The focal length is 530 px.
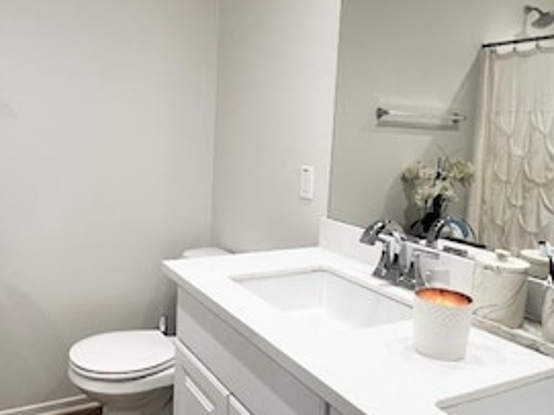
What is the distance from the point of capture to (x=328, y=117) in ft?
5.77

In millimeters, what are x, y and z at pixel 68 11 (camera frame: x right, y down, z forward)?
(-873, -817, 2043)

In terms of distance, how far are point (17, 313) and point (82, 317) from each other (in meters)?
0.28

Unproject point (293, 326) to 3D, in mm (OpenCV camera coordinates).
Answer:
(25, 249, 1156)

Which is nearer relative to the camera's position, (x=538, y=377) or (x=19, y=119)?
(x=538, y=377)

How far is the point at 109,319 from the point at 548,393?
1.83 metres

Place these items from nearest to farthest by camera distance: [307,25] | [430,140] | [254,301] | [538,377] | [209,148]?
[538,377] → [254,301] → [430,140] → [307,25] → [209,148]

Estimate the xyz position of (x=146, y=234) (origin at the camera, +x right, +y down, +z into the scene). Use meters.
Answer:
(-0.62, 0.12, 2.40)

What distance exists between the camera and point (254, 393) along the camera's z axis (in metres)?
1.18

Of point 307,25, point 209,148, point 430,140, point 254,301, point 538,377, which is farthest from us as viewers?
point 209,148

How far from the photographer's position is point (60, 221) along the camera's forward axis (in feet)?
7.16

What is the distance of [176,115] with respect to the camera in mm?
2374

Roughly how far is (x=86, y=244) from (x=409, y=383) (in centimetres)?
170

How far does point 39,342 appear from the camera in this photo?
2.22 meters

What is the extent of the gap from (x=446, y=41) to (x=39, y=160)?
1.60 meters

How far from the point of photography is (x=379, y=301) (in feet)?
4.85

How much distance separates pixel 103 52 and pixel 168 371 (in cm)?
133

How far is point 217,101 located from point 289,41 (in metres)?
0.62

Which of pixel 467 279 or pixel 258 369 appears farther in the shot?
pixel 467 279

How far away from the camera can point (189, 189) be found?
8.11 feet

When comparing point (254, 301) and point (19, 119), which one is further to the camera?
point (19, 119)

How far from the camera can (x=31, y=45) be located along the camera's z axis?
1993 millimetres

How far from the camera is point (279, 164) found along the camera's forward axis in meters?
2.03
